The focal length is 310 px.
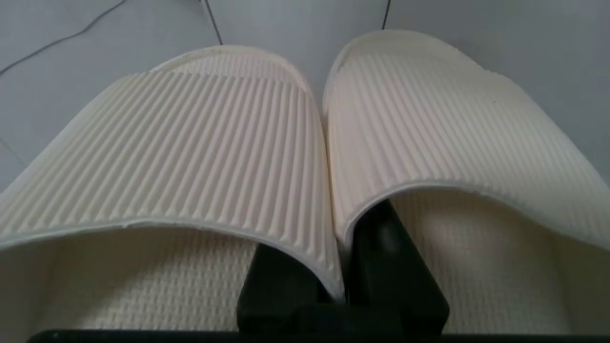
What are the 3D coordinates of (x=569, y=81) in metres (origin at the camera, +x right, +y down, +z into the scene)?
(0.174, -0.058, 0.200)

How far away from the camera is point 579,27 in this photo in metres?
0.178

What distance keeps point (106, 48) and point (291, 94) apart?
110.4 cm

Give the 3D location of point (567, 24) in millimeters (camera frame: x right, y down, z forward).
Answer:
(155, -85, 180)

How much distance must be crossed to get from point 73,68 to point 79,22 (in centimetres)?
19.7

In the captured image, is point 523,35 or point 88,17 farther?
point 88,17

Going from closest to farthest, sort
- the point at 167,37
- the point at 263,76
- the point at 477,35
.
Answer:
the point at 263,76 < the point at 477,35 < the point at 167,37

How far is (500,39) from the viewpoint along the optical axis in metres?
0.210

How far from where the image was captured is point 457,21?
0.728 ft

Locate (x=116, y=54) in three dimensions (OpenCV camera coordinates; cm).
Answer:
(-57.7, -35.6, 95.2)

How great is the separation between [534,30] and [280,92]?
0.589 feet

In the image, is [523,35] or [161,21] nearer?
[523,35]

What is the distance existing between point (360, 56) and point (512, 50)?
0.131 meters

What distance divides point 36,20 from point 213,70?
1331mm

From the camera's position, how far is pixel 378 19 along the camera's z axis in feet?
0.866

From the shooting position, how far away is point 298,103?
121 millimetres

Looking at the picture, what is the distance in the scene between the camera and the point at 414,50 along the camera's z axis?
0.161 m

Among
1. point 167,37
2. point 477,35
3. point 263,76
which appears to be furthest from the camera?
point 167,37

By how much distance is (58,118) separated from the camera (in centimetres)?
88.9

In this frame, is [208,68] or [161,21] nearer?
[208,68]

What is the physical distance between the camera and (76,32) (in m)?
1.008

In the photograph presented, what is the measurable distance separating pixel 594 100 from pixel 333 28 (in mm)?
215

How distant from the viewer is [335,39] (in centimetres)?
31.6
